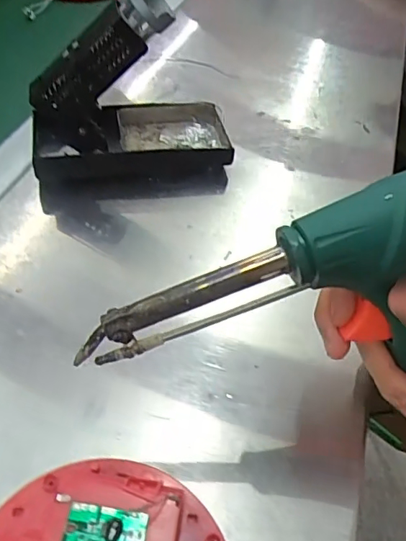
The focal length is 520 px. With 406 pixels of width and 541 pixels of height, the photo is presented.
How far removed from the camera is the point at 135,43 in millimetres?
383

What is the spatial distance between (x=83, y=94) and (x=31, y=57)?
0.37 meters

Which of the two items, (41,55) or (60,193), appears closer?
(60,193)

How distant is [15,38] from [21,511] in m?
0.66

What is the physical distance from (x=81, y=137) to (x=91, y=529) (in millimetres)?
310

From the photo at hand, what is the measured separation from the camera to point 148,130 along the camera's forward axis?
477 mm

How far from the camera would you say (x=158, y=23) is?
14.80 inches

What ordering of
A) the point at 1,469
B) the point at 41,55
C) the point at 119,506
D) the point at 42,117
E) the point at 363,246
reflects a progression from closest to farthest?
the point at 363,246 < the point at 119,506 < the point at 1,469 < the point at 42,117 < the point at 41,55

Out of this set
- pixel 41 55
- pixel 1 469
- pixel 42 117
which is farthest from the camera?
pixel 41 55

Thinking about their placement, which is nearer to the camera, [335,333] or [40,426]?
[335,333]

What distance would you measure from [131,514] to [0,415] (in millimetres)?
99

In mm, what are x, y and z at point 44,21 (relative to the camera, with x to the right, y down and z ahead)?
(-216, -340, 704)

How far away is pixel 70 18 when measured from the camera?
736 millimetres

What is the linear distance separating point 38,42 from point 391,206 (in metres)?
0.65

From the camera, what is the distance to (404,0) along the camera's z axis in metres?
1.02

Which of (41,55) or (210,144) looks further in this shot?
(41,55)

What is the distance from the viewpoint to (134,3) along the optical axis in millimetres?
369

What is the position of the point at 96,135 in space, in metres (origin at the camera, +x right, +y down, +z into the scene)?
(-0.091, -0.114, 0.439)

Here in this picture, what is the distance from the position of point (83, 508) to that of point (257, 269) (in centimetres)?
13.3

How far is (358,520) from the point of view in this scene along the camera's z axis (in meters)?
0.38

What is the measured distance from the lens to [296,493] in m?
0.39

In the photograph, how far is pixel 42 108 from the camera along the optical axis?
1.386 ft

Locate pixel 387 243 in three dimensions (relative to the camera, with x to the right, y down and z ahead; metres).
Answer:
(0.075, -0.011, 0.214)
